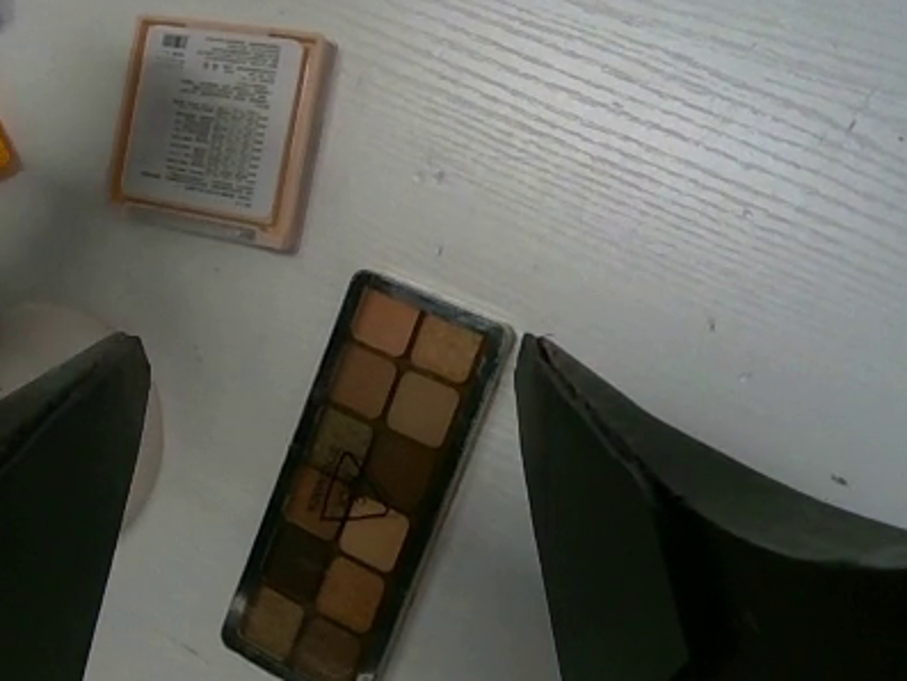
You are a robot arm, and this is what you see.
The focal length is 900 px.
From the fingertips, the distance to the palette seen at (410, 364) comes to 12.7 centimetres.
